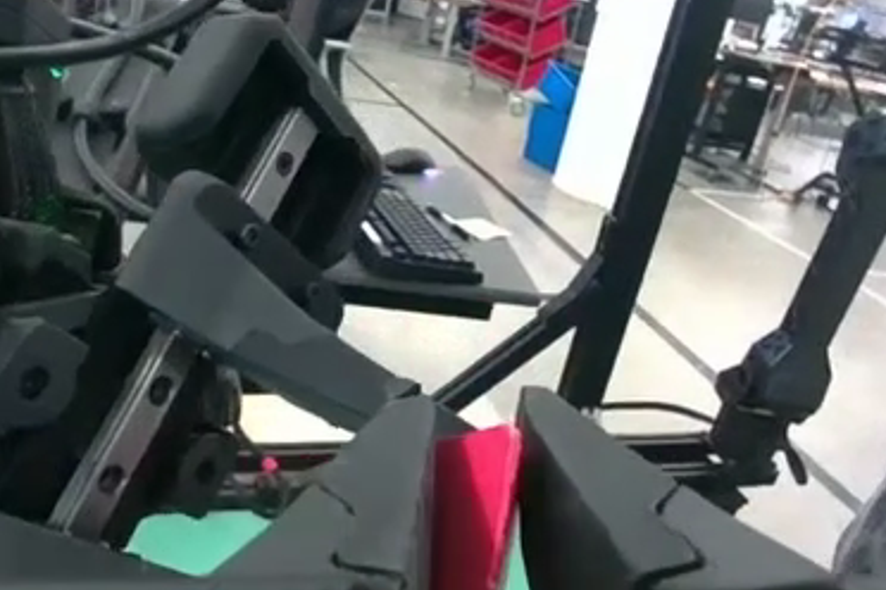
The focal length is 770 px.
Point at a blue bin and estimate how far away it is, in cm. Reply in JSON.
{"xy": [551, 113], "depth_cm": 484.3}
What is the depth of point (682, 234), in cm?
430.7
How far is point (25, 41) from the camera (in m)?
0.205
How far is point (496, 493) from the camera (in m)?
0.084
